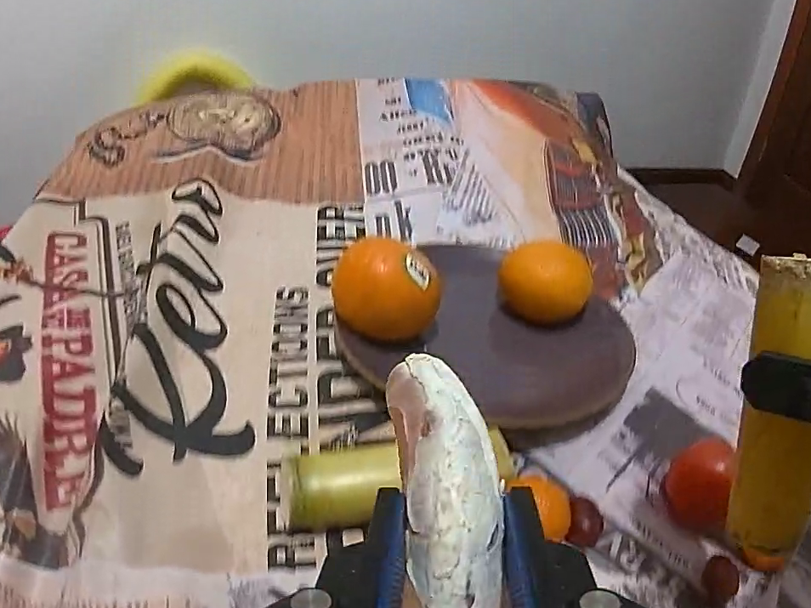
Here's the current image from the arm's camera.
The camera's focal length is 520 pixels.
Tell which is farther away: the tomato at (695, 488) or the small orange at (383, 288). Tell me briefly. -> The small orange is the more distant one.
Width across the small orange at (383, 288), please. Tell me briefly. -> Just about 64 mm.
